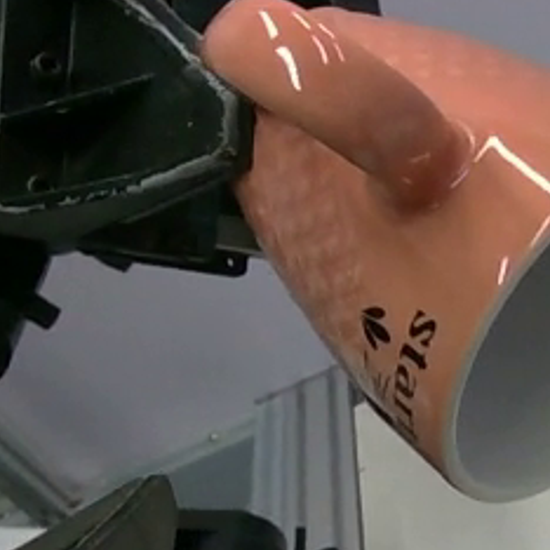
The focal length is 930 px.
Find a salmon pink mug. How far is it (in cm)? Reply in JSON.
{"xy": [508, 243], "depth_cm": 12.4}
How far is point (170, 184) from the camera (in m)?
0.181
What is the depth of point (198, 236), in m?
0.246
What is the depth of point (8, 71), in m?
0.213
